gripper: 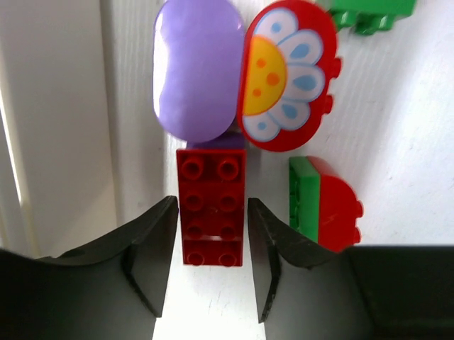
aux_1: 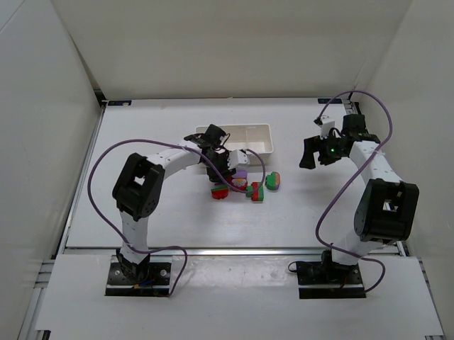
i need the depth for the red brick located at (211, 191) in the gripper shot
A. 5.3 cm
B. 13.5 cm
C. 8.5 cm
B.
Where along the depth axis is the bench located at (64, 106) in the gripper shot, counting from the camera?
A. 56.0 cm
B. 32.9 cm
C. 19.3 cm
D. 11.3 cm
D.
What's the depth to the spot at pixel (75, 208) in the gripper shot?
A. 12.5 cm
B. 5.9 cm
A.
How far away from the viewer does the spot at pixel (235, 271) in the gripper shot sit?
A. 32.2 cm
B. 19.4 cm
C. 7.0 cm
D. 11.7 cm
B.
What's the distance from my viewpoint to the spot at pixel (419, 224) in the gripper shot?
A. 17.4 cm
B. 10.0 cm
A.
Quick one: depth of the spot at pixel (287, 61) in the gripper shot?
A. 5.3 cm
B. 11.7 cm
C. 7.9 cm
B.
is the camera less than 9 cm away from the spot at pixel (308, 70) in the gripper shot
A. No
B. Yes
A.
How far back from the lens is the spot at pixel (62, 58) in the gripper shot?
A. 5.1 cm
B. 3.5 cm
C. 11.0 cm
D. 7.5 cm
C.
